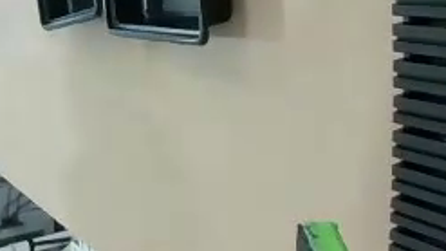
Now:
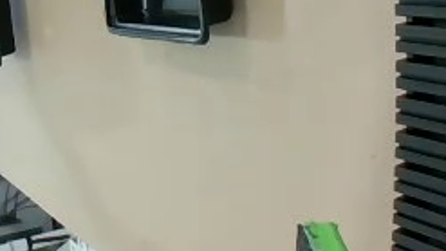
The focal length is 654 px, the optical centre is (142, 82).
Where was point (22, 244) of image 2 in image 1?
[24, 247]
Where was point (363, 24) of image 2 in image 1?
[361, 24]
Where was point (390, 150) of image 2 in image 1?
[388, 149]
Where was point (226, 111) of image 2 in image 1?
[225, 111]
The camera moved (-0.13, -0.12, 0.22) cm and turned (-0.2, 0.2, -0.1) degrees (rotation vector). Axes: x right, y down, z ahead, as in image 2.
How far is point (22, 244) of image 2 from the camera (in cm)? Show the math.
Match in image 1: (24, 247)
Lens distortion: too large to triangulate
Estimated depth ≈ 304.6 cm
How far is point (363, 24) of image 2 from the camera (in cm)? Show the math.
Match in image 1: (361, 24)
Lens distortion: too large to triangulate
Estimated depth ≈ 31.2 cm
